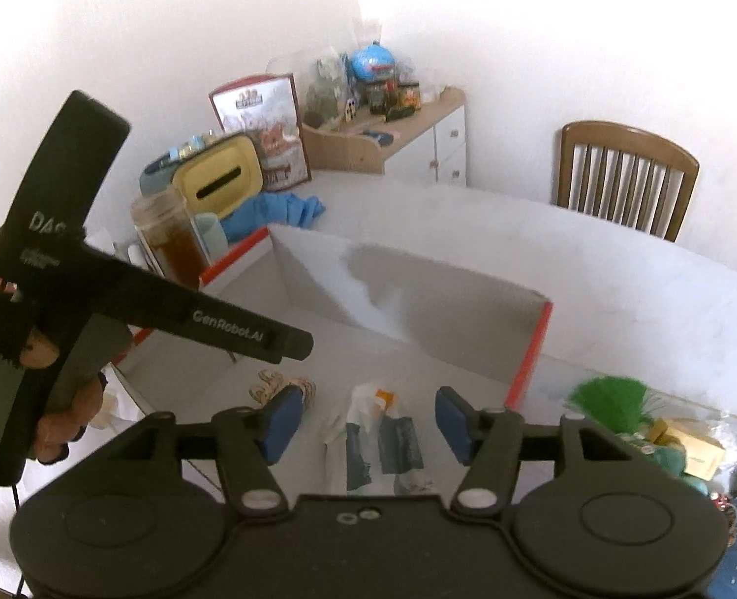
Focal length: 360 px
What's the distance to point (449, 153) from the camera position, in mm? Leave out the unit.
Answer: 998
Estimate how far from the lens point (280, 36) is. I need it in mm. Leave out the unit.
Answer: 749
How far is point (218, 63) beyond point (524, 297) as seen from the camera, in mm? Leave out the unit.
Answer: 394
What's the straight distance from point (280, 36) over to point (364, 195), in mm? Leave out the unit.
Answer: 568
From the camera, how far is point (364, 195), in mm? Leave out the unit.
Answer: 611
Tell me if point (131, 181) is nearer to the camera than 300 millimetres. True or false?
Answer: false
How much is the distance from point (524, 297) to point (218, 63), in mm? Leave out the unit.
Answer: 791
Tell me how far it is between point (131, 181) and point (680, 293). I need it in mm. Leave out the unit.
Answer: 910
